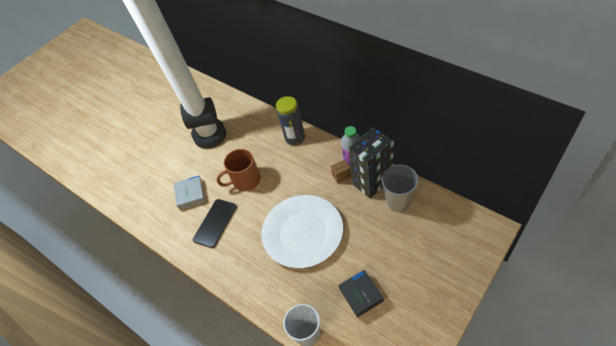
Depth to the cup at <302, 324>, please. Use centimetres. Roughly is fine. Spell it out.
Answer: one hundred six centimetres
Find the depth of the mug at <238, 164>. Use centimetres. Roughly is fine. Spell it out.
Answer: one hundred thirty-four centimetres
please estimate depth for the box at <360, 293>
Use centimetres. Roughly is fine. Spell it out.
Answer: one hundred six centimetres
